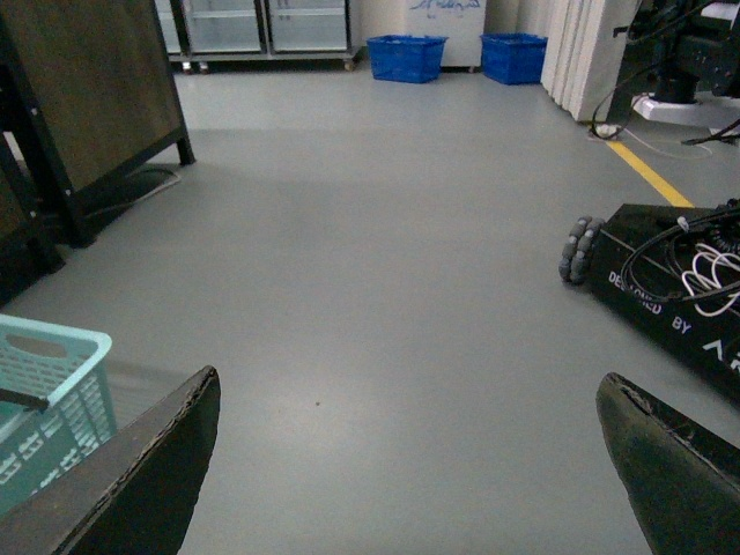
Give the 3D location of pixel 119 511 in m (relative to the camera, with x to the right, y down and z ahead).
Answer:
(-0.036, 0.033, 0.066)

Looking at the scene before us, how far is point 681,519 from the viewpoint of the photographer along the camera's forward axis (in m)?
0.076

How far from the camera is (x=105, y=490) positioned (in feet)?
0.211

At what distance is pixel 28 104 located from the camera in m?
1.071

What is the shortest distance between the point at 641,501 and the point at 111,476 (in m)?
0.091

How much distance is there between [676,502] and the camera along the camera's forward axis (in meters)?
0.077

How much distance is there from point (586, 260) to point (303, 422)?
0.672 metres

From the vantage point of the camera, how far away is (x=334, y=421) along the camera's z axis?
73.1 cm

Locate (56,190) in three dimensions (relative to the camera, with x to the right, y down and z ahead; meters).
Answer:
(-0.812, -0.240, 1.178)

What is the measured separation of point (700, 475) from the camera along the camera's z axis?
0.072 metres

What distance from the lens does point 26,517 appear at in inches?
2.37

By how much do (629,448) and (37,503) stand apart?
9.9 centimetres

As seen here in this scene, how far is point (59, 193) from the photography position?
118.4cm

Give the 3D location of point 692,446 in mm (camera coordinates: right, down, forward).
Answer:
(52, 27, 74)

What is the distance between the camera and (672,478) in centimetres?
7.8
